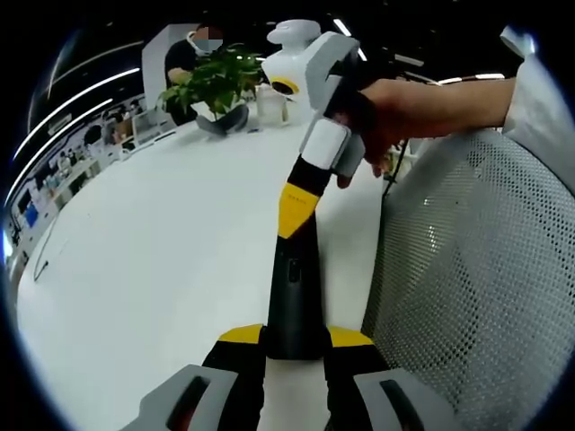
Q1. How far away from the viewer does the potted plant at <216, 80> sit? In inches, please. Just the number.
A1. 15.9

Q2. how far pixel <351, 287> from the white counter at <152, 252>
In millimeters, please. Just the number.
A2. 220

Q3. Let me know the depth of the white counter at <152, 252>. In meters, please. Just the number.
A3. 0.176

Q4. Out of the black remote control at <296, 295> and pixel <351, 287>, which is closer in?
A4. black remote control at <296, 295>

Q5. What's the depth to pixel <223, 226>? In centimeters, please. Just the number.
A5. 20.6

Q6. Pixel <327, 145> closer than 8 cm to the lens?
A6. no

